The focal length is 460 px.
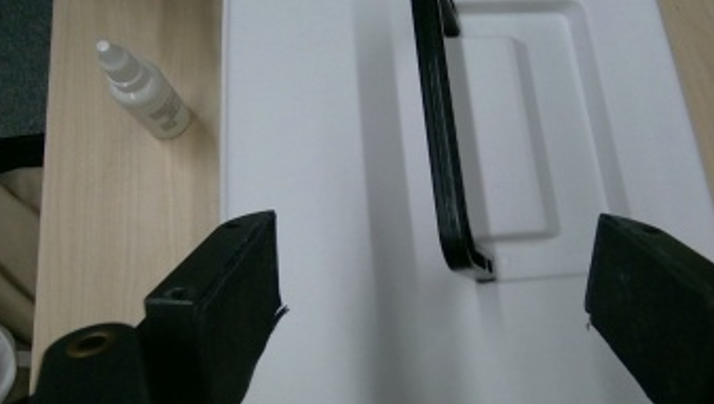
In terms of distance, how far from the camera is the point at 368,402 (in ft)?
0.461

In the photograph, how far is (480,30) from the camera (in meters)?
0.182

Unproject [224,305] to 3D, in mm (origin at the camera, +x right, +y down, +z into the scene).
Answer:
(-21, 16, 73)

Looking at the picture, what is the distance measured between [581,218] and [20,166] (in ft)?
1.770

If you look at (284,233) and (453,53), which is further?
(453,53)

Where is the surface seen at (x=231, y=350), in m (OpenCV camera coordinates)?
(-0.020, 0.024, 0.076)

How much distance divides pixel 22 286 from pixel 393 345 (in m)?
0.365

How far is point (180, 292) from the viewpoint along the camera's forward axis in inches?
2.72

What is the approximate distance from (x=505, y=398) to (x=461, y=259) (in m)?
0.056

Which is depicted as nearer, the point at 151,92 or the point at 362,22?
the point at 362,22

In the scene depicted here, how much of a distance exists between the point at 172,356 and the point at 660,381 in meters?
0.079

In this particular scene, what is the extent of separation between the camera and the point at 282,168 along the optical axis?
16.1cm

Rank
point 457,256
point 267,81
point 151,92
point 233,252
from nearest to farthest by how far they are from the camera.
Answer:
point 233,252, point 457,256, point 267,81, point 151,92

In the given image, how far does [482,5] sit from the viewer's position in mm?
182

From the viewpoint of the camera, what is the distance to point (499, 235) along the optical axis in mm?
156

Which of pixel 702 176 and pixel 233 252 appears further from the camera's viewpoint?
pixel 702 176

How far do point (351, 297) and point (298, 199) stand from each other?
0.122 feet

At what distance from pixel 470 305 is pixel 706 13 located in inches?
14.43

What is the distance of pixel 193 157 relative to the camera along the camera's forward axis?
31.7cm

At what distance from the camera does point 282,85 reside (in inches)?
6.72

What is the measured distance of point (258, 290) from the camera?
8.7 cm

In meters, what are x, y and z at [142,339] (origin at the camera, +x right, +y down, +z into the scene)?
(-0.031, 0.020, 0.068)

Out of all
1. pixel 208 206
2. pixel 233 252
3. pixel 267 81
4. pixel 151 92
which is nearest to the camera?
pixel 233 252
